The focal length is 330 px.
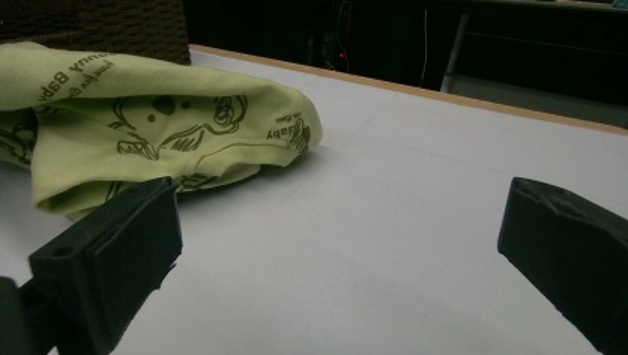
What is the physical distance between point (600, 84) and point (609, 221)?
5.571ft

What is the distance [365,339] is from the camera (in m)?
0.152

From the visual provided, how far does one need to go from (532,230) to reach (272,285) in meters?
0.131

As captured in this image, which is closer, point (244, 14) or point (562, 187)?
point (562, 187)

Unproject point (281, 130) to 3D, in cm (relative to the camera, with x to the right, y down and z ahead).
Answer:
(-2.4, -3.5, 24.1)

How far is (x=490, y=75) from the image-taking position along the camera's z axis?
4.857 feet

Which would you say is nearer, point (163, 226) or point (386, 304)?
point (163, 226)

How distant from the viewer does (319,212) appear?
0.231 metres

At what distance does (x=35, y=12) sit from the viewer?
1.095ft

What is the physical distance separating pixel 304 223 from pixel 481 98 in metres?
1.592

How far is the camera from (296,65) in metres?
0.612

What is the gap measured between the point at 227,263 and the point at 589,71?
167.9 centimetres

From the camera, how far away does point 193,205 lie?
0.232 metres

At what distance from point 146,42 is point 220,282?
1.292 ft

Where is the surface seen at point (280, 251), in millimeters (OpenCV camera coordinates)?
(-21, 45, 198)

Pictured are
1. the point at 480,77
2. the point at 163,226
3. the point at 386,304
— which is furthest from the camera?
the point at 480,77

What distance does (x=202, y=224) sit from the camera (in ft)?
0.708

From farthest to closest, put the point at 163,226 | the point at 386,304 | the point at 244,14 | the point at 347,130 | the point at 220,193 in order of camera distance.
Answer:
the point at 244,14
the point at 347,130
the point at 220,193
the point at 386,304
the point at 163,226

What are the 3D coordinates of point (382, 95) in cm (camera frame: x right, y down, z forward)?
(9.0, -10.8, 43.2)

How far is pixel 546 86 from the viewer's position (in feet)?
4.590

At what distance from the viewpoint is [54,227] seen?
207 millimetres

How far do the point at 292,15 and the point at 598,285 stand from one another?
1668 millimetres

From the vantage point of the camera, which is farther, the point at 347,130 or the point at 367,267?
the point at 347,130
